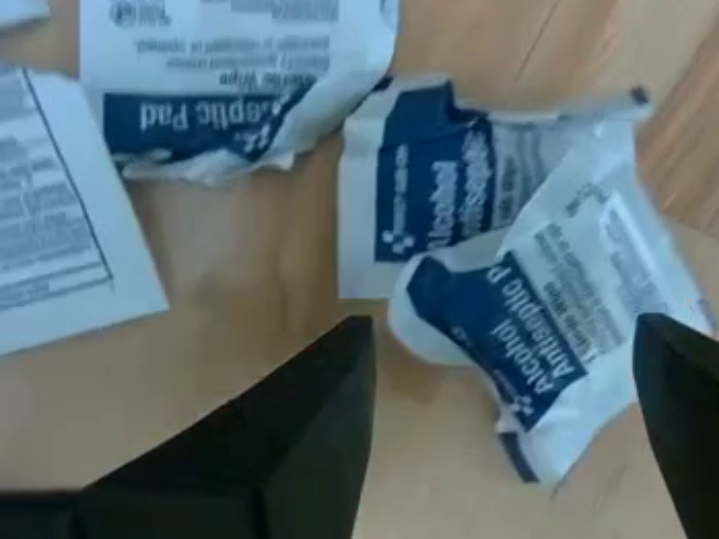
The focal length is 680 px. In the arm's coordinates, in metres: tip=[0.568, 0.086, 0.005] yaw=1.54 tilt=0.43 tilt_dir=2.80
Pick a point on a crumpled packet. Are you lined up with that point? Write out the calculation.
Crumpled packet: at (555, 315)
Spot straight below the gripper: (519, 355)
Offset right in the image ≈ 0.007 m
Offset up in the image ≈ 0.006 m
Image right, in the arm's axes = (cos(yaw), sin(yaw)) = (cos(1.54), sin(1.54)) = (0.031, 1.000)
Image up, in the arm's axes = (-sin(yaw), cos(yaw)) = (-1.000, 0.031)
Move = offset right × image right + offset up × image up = 0.007 × (0.031, 1.000) + 0.006 × (-1.000, 0.031) = (-0.006, 0.007) m
Target = tip + move = (0.568, 0.086) + (-0.006, 0.007) = (0.562, 0.093) m
Length of the move = √((-0.006)² + 0.007²) = 0.009 m
Lined up (within 0.02 m)? 0.009 < 0.02, so yes
